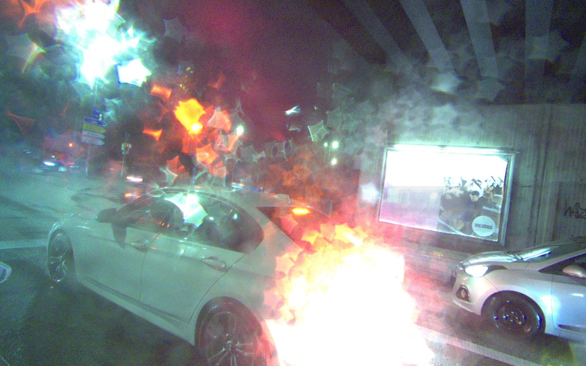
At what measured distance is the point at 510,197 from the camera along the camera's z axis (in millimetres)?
8964

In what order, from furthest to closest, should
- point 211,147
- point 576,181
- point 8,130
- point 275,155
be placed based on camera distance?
point 8,130 → point 275,155 → point 211,147 → point 576,181

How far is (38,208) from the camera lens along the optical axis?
868 cm

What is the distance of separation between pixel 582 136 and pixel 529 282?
7.18 meters

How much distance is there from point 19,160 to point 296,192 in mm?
18414

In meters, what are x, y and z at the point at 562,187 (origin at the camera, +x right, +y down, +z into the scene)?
(7.54, -0.11, 8.49)

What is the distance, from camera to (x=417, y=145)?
9804mm

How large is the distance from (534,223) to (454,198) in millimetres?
2167

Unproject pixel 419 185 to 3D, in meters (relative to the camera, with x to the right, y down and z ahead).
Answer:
(4.26, -0.18, 10.23)

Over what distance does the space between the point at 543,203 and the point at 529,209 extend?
1.20 feet

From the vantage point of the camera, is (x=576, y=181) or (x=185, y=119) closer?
(x=576, y=181)

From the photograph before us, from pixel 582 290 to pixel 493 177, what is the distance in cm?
637

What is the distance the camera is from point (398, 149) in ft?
34.7

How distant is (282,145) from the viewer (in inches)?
1115

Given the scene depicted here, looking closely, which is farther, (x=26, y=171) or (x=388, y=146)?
(x=26, y=171)

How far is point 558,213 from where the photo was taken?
8.49 m

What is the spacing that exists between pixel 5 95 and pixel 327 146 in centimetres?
5666

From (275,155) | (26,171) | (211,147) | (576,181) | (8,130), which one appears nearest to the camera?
(576,181)

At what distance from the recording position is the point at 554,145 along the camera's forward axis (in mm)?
8681

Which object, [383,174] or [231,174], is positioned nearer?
[383,174]

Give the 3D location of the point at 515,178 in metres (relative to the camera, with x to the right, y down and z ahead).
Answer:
(6.64, -0.36, 9.02)

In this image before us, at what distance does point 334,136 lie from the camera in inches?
1410

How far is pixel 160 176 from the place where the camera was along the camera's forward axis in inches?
905
